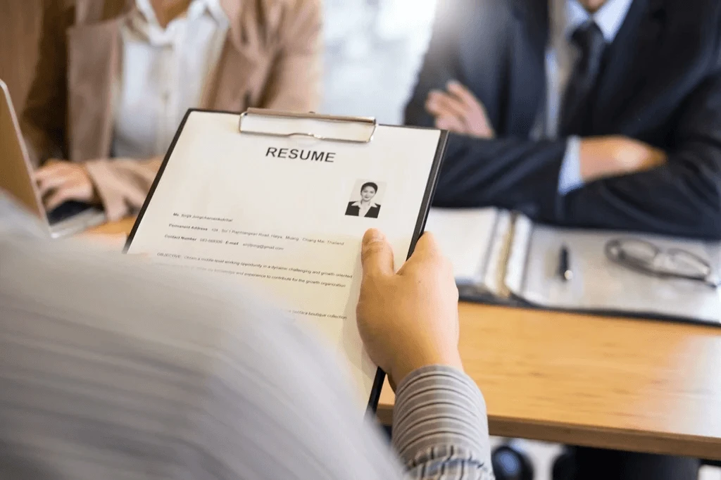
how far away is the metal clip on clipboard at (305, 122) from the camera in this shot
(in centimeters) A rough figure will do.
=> 88 cm
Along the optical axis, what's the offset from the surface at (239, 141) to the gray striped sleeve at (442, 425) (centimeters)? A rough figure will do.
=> -22 cm
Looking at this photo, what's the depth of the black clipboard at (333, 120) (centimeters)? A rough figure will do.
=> 88 cm
